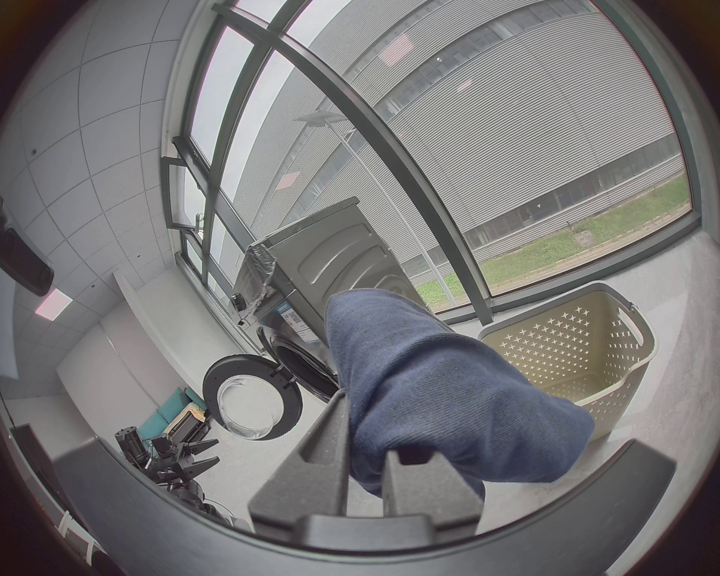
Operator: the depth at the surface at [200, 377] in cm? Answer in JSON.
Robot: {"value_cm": 265.5}
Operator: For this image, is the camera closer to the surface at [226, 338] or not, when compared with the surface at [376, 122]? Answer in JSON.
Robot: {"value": false}
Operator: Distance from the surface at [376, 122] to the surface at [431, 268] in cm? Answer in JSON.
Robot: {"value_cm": 74.3}
